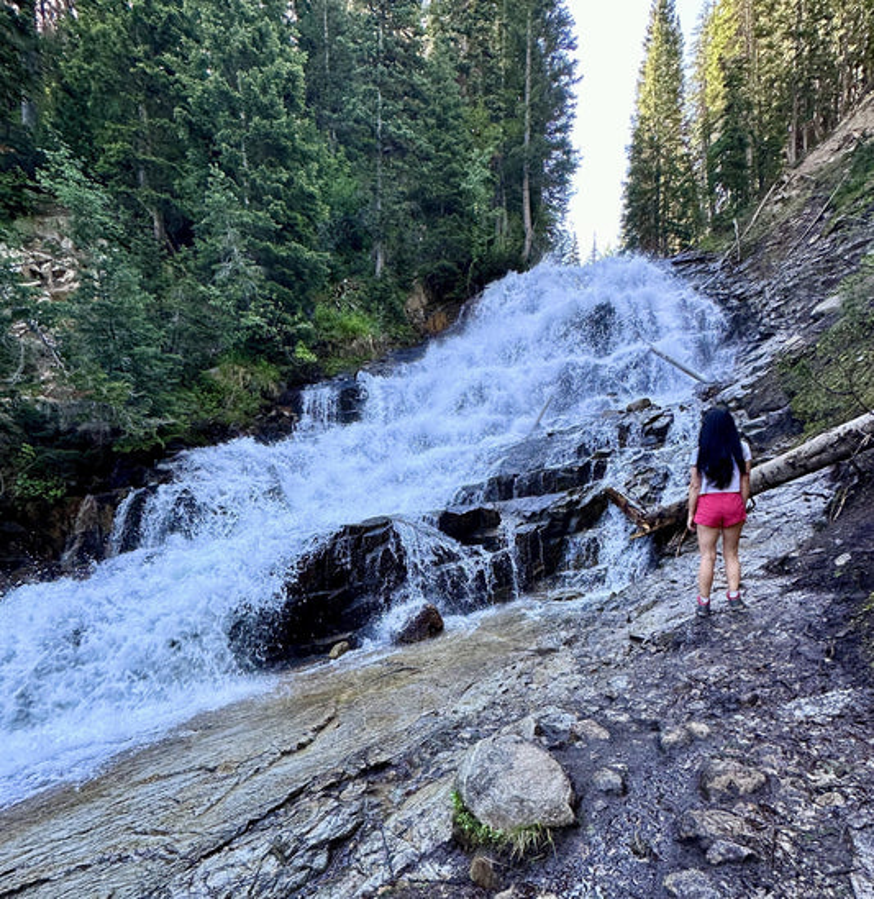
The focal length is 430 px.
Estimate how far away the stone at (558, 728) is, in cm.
280.5
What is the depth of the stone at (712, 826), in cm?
182.2
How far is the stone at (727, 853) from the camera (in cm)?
168.1
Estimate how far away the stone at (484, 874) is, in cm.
187.4
